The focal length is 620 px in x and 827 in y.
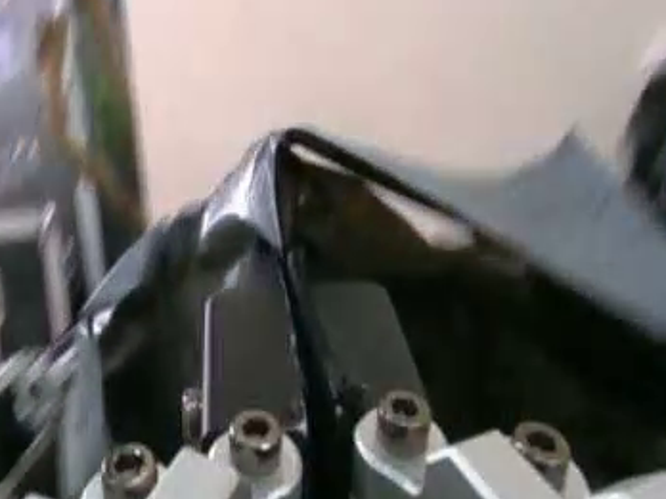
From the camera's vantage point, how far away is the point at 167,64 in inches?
30.48

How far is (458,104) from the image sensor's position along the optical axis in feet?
1.808

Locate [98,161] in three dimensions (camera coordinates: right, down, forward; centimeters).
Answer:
(-50.8, -14.4, 128.9)

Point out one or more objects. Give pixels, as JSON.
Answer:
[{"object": "glossy film", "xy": [531, 280]}]

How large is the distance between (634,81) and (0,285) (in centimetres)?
108.5

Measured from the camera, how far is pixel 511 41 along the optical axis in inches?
20.53

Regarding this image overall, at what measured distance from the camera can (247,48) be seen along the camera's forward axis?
0.689m

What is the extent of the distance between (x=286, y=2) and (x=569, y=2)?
276 millimetres

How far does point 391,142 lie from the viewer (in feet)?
1.940

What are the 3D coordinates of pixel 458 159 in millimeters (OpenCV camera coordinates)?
(102, -57, 555)

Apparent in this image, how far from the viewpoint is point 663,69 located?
433 millimetres

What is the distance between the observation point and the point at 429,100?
1.858 ft

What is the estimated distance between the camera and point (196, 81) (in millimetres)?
747

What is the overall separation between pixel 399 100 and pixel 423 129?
32 millimetres
